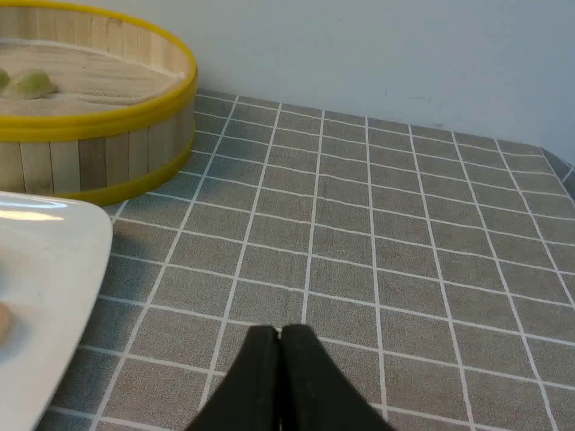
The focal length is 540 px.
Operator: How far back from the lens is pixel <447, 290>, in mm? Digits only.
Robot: 361
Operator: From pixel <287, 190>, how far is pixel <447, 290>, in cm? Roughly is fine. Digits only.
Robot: 15
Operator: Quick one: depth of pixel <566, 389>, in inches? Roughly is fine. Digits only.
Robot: 12
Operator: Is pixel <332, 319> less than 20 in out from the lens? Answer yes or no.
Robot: Yes.
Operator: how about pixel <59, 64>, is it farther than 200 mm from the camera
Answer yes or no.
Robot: Yes.
